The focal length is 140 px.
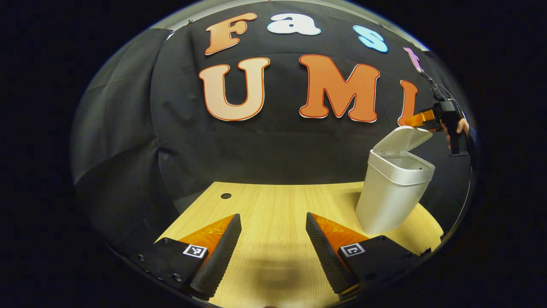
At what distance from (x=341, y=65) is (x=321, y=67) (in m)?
0.088

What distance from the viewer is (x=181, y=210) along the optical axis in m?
0.515

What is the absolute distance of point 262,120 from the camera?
508 millimetres

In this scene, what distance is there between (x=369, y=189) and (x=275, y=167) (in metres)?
0.403

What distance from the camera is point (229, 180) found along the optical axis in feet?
2.211

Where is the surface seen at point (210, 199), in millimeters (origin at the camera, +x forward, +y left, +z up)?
(545, 285, -218)

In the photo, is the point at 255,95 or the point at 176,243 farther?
the point at 255,95

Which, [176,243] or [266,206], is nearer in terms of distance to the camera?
[176,243]

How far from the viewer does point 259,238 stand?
36.0cm

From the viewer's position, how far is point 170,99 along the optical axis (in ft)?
1.300

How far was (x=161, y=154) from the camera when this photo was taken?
42.4 cm

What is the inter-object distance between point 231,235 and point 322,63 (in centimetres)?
59.3

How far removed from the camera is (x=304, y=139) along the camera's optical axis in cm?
53.5

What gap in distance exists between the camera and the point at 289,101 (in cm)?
46.4

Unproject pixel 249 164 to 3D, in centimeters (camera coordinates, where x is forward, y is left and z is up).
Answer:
(61.3, 10.9, -3.6)

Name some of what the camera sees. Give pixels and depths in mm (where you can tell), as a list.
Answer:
- white desktop bin [391,194]
- wooden table [273,201]: 556 mm

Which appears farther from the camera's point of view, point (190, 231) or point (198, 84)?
point (198, 84)

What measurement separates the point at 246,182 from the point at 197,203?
275mm
